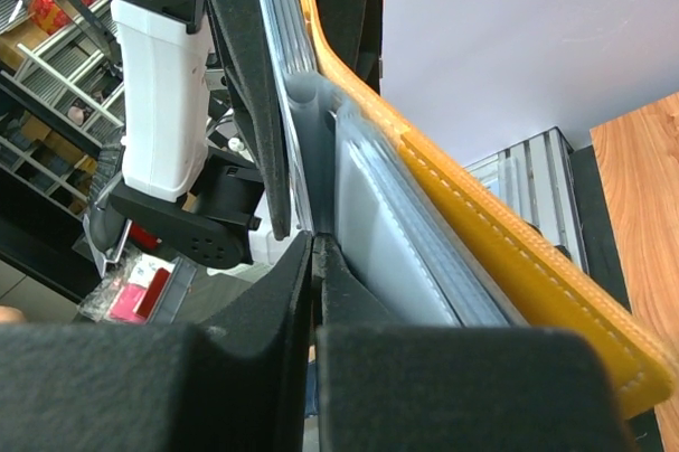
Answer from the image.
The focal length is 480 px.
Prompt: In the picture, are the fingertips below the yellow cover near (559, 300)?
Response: No.

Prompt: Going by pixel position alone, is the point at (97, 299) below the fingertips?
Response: Yes.

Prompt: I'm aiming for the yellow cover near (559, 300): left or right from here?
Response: Right.

